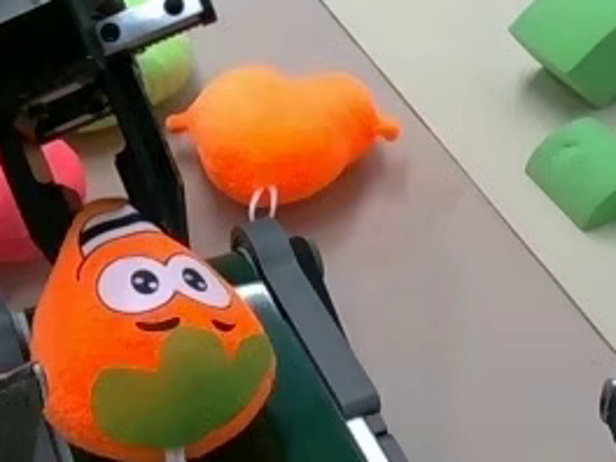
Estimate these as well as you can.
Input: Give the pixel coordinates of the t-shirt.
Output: No t-shirt in view, so I can't say.
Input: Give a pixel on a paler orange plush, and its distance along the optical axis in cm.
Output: (278, 134), 41 centimetres
